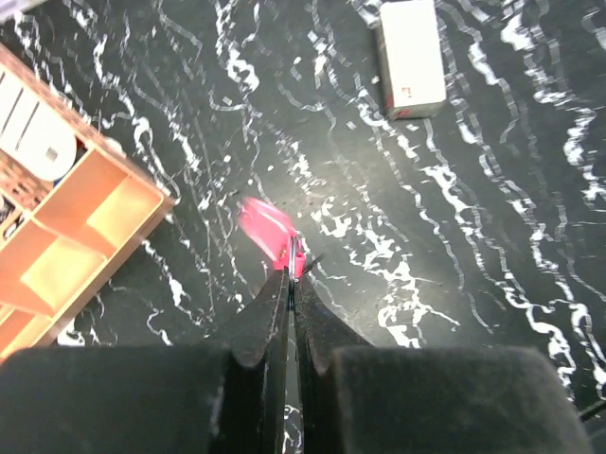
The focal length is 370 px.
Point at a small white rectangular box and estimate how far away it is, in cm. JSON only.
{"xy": [407, 30], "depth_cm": 38.4}
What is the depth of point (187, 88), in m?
0.410
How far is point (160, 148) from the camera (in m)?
0.407
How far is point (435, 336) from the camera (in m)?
0.411
